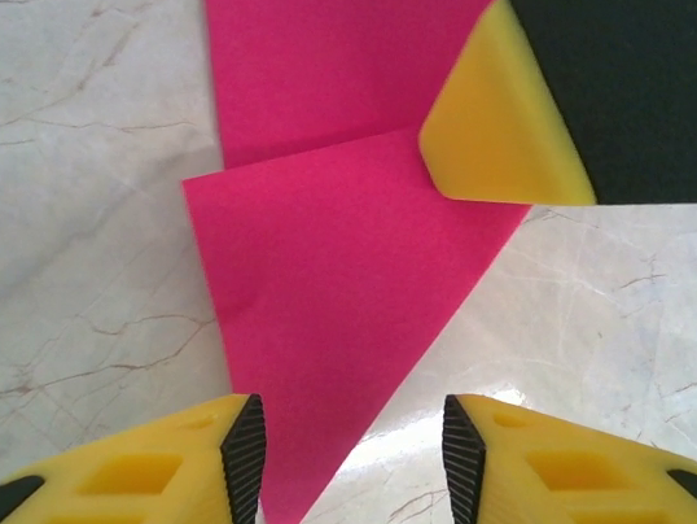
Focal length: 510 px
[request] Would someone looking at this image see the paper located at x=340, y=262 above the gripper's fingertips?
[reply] yes
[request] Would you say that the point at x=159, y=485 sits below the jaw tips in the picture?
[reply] yes
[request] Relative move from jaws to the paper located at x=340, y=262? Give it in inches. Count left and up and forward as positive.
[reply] 0, 0, 2
